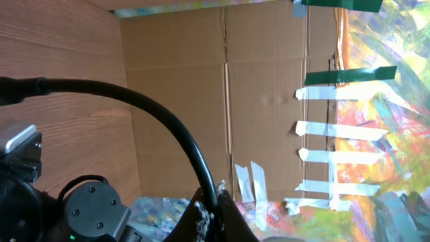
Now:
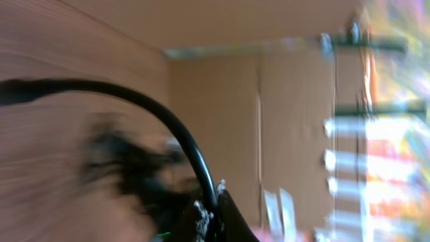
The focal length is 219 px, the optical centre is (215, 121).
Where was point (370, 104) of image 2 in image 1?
[342, 72]
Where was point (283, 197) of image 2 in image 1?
[254, 170]
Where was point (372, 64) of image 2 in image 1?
[346, 26]
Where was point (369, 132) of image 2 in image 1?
[339, 101]
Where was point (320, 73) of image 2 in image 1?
[292, 37]
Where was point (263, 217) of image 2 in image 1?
[235, 189]
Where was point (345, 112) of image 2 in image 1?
[316, 80]
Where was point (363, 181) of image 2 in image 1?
[332, 150]
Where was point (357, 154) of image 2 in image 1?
[327, 124]
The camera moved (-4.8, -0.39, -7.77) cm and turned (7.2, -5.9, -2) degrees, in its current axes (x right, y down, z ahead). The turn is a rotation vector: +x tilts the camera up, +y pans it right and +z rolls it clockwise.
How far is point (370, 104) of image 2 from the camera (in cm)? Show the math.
In image 1: (342, 72)
Lens distortion: small
Without the rotation = (342, 72) rotated by (-7.2, 5.9, 2) degrees = (373, 103)
Shift in x = 373 - 370 = 3 px, too small to triangulate
Estimated depth ≈ 82.8 cm
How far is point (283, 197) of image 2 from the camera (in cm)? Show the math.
In image 1: (254, 170)
Lens distortion: small
Without the rotation = (254, 170) rotated by (-7.2, 5.9, 2) degrees = (277, 203)
Shift in x = 277 - 283 = -6 px, too small to triangulate
Estimated depth ≈ 94.6 cm
